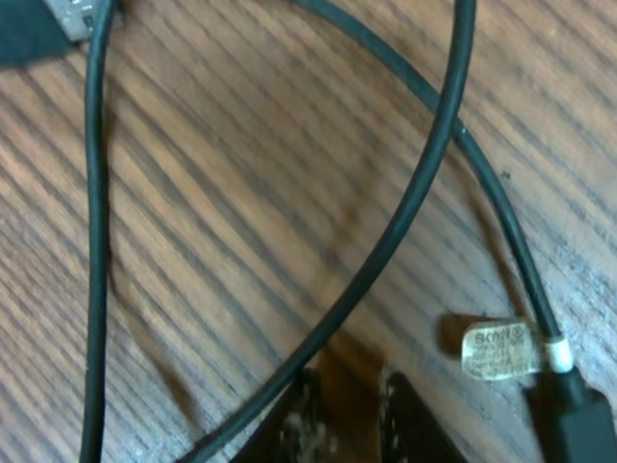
- Counting pixel columns from the left edge, does the black plug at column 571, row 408 come before the middle column?
a. no
b. yes
- a
- To slide the black plug to the nearest side edge of the photo, which way should it move, right or left?
a. left
b. right
- b
